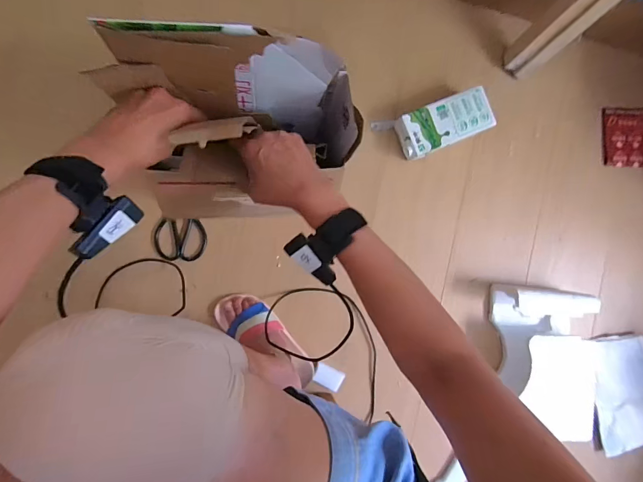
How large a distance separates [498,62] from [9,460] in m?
1.024

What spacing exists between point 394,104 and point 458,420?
2.358 feet

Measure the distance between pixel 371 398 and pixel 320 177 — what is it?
1.825ft

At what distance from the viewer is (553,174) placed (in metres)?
0.846

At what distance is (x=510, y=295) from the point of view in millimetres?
765

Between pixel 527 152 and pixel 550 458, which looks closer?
pixel 550 458

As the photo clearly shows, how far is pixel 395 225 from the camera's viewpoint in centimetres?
79.3

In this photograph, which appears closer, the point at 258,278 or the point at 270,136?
the point at 270,136

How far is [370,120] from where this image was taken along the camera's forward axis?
81.9 cm

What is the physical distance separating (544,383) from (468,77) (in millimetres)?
739

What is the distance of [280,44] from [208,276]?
20.38 inches

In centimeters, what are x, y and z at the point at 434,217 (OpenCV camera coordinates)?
(25.8, -5.3, 81.4)

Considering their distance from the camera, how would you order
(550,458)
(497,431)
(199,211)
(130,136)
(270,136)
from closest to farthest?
(550,458) → (497,431) → (130,136) → (270,136) → (199,211)

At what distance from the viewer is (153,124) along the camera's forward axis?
1.239ft

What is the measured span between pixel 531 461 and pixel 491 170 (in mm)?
708

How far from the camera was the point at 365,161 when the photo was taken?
2.628 feet

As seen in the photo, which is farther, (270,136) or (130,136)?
(270,136)

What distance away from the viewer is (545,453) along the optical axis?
9.62 inches

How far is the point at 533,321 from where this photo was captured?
82.9cm

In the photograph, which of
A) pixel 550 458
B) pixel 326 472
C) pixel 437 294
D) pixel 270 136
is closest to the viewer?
pixel 550 458

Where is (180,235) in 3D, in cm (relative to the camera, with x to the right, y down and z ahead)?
(-28.9, -1.2, 73.4)

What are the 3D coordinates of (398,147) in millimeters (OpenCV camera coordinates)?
(172, -209, 801)

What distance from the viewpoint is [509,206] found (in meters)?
0.840
